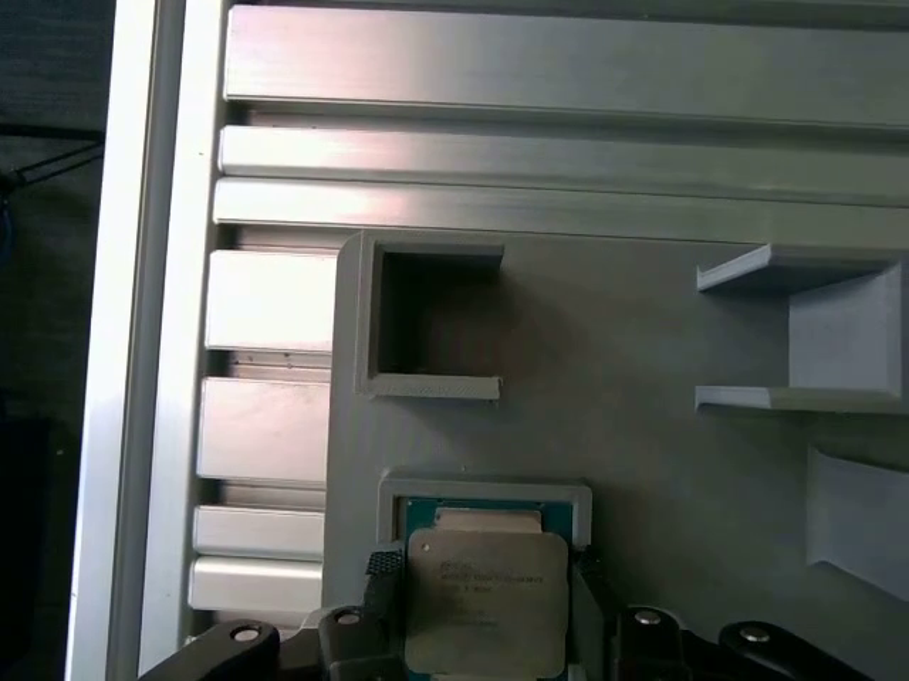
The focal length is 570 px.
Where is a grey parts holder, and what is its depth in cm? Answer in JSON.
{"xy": [844, 297], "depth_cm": 14.2}
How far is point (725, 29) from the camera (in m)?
0.18
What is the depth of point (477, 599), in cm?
14.6
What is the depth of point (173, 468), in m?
0.17
